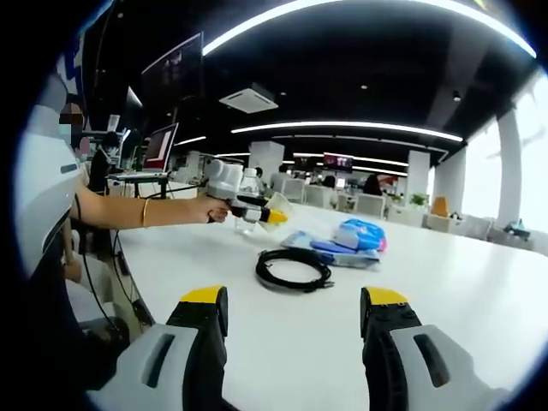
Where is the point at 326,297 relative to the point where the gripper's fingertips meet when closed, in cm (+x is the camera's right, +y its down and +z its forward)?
(4.4, 7.5, 11.1)

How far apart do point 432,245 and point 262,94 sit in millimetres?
3262

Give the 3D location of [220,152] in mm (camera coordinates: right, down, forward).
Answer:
(-1859, -1501, 4609)

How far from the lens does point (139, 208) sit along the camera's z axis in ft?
0.931

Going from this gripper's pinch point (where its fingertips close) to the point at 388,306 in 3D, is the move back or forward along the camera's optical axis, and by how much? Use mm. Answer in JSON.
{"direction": "back", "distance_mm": 53}

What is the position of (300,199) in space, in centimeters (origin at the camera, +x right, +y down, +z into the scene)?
(19.8, -13.2, 284.0)

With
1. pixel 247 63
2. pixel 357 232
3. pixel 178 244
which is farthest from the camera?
pixel 247 63

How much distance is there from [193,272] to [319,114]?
3.982 metres

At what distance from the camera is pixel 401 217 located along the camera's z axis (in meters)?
2.478

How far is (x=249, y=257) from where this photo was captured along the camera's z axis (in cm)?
34.9

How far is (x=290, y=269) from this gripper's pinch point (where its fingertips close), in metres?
0.198

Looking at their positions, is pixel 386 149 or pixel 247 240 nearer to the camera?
pixel 247 240

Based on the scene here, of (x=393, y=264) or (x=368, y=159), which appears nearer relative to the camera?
(x=393, y=264)

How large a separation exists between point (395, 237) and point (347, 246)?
0.366 metres

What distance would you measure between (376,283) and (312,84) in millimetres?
3136

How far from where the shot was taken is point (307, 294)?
0.801ft

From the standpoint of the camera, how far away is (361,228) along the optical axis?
455 mm

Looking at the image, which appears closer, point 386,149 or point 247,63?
point 247,63

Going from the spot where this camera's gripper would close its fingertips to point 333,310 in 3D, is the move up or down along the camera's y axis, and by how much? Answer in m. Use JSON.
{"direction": "down", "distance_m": 0.079}

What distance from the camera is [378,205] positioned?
2159 millimetres

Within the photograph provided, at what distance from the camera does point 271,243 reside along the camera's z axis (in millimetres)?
446

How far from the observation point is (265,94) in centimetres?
281.4

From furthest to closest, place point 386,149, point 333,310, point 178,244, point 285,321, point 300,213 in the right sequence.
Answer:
point 386,149 → point 300,213 → point 178,244 → point 333,310 → point 285,321

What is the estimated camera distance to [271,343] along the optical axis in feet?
0.469

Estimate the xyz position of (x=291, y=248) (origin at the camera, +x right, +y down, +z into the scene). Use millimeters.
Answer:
(7, 87, 381)

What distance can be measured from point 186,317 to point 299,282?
227mm

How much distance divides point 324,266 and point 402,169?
4.735 metres
